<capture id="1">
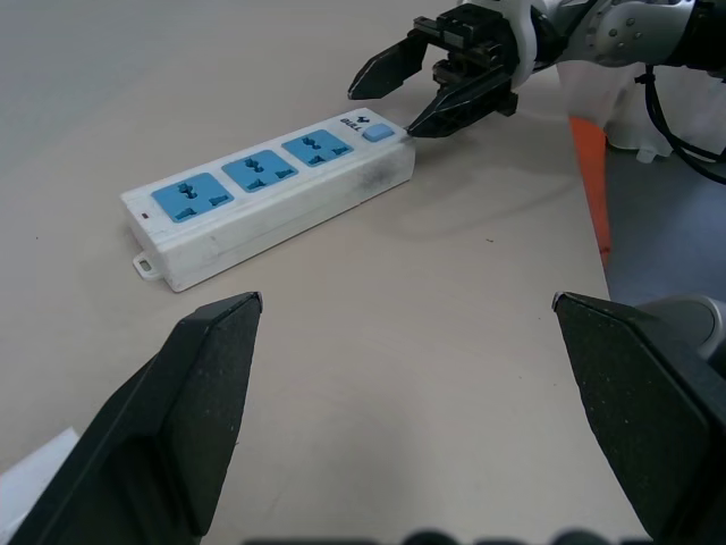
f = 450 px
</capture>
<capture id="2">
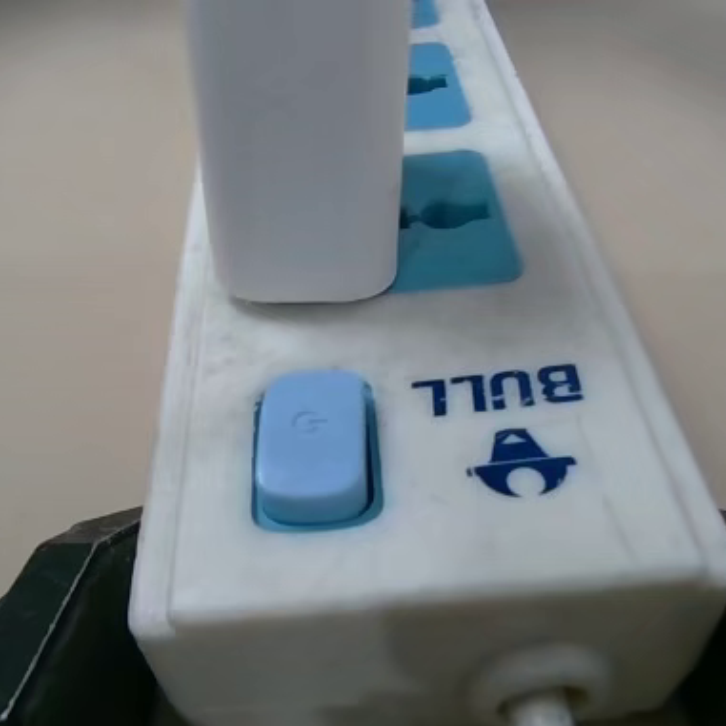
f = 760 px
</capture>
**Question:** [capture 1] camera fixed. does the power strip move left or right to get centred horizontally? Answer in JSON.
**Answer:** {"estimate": "right"}

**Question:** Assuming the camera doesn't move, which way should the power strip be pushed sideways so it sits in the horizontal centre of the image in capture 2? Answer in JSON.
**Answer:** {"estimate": "left"}

